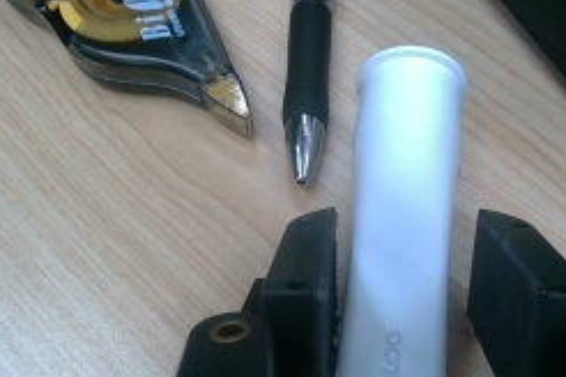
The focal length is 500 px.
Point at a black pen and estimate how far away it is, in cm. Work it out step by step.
Pixel: (309, 58)
Opposite edges: (289, 68), (328, 69)
Apparent size = √((328 - 289)² + (69 - 68)²) = 39 px
Physical size ≈ 1.0 cm
Distance = focal length × physical size / apparent size = 500 × 1.0 / 39 = 12.8 cm
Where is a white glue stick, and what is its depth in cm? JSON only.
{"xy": [399, 240], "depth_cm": 9.0}
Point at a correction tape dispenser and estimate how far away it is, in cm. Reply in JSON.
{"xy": [116, 12], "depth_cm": 12.7}
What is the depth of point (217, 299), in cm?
11.2
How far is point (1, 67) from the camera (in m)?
0.135
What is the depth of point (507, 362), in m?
0.080
